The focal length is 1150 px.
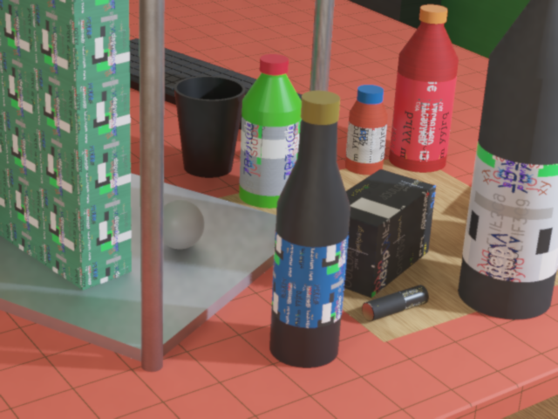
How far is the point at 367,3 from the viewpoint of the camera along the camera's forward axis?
408.4cm

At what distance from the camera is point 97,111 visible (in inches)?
38.43

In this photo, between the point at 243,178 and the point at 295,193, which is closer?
the point at 295,193

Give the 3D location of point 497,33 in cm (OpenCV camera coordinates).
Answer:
(76.3, -61.4, 400.9)

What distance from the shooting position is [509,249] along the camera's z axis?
102.2 centimetres

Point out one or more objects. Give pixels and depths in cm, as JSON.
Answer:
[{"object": "box", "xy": [386, 229], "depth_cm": 105.8}]

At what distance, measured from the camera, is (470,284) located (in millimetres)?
1061

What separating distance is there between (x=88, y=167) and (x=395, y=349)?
30.9 cm

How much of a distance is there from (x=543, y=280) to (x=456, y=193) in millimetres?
269

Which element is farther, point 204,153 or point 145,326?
point 204,153

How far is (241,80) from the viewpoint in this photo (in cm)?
155.2

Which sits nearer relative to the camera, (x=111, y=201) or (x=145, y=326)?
(x=145, y=326)

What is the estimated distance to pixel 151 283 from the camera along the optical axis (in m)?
0.91

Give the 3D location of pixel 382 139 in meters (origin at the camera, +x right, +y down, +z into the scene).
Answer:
(0.119, -0.081, 1.317)

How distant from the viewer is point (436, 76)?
1290 mm

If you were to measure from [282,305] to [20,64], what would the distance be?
0.31 meters

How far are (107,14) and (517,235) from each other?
0.40 m

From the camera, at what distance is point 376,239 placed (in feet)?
3.44
